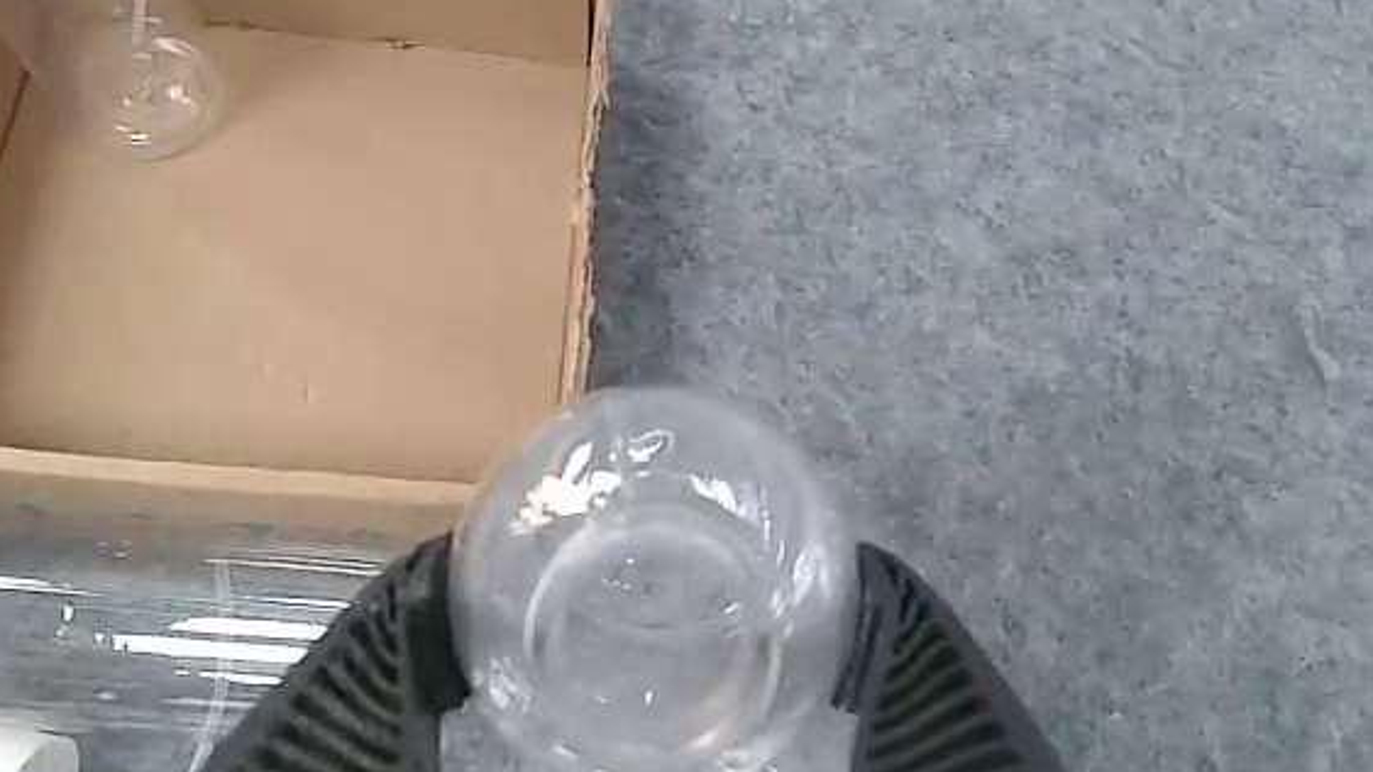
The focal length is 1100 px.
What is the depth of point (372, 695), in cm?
10.5
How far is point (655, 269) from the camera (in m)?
0.330
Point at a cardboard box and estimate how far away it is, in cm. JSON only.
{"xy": [291, 328], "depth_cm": 30.4}
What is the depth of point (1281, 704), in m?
0.294
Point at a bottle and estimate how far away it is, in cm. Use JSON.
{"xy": [30, 629], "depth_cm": 25.9}
